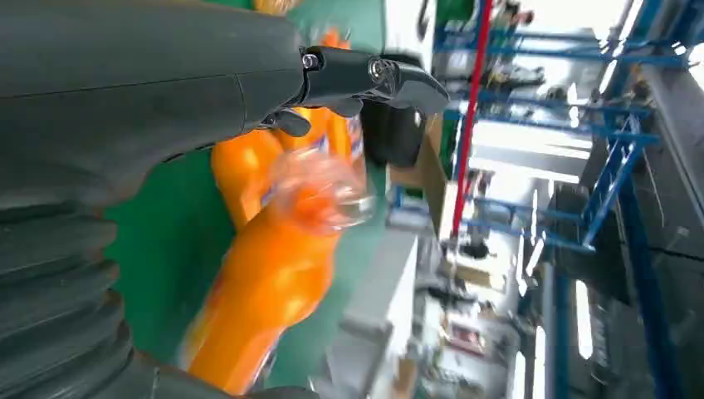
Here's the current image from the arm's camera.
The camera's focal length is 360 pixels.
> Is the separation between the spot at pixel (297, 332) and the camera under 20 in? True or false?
False
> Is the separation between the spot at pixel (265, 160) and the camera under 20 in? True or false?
True
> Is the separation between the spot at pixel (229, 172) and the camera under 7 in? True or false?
False
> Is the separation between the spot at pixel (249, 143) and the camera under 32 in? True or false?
True
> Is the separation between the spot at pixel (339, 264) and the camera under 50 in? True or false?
True
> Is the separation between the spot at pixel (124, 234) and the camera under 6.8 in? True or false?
False
